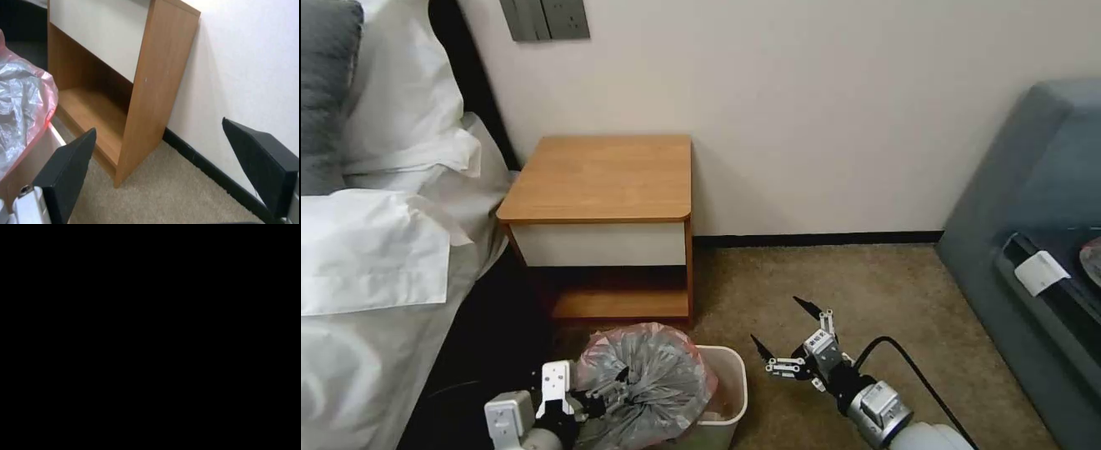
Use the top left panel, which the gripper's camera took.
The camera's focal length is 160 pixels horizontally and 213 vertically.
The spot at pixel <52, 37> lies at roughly 53.3 centimetres from the camera.
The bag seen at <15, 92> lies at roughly 20.4 centimetres from the camera.
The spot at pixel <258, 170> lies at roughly 8.3 centimetres from the camera.
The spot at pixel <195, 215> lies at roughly 51.9 centimetres from the camera.
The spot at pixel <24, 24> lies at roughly 56.4 centimetres from the camera.
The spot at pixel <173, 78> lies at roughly 56.3 centimetres from the camera.
